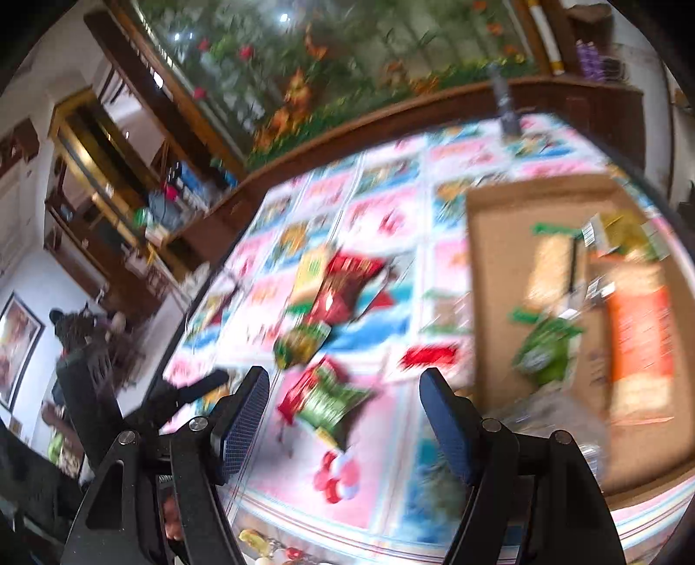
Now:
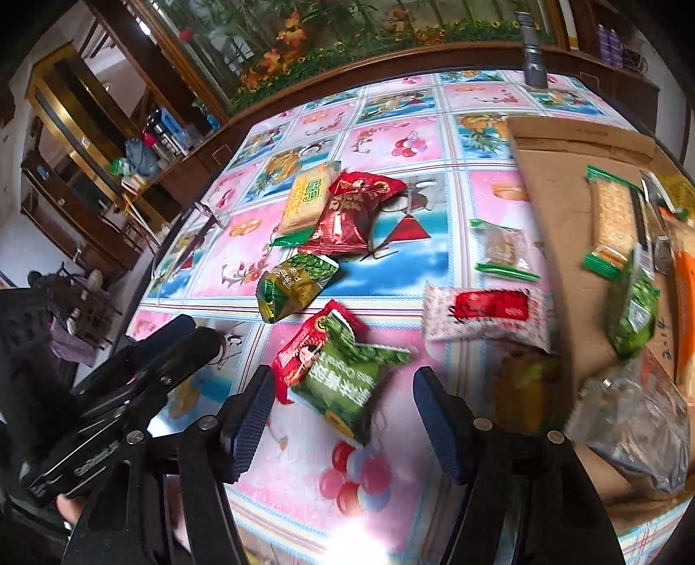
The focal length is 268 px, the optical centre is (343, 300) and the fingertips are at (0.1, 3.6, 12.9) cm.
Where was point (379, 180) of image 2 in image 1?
[363, 260]
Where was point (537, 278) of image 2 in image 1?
[472, 331]
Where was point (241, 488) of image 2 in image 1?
[258, 487]
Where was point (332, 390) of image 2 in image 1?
[318, 415]
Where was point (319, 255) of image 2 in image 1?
[317, 323]
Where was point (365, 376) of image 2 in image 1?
[340, 404]
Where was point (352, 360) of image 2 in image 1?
[333, 394]
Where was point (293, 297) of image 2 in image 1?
[299, 351]
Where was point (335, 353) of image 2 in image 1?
[322, 389]
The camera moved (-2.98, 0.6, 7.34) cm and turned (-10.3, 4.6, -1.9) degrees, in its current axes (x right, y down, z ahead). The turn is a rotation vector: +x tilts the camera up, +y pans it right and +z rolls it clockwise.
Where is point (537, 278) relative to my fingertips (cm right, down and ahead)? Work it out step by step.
In image 1: (472, 331)
Lens distortion: too large to triangulate
Estimated depth ≈ 12.3 cm
Right of the camera ≈ 11.2 cm
Down from the camera ≈ -1.2 cm
From the fingertips = (right, down, depth) - fingertips = (11.2, -1.2, 12.3) - (0.1, 3.6, 12.9) = (11.1, -4.8, -0.6) cm
Between the fingers? no
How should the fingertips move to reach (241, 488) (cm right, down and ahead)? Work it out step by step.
In image 1: (258, 487)
Lens distortion: too large to triangulate
Estimated depth ≈ 13.6 cm
Right of the camera ≈ -6.8 cm
Down from the camera ≈ 12.5 cm
From the fingertips = (right, down, depth) - fingertips = (-6.8, 12.5, 13.6) - (0.1, 3.6, 12.9) = (-6.9, 8.9, 0.7) cm
Between the fingers? no
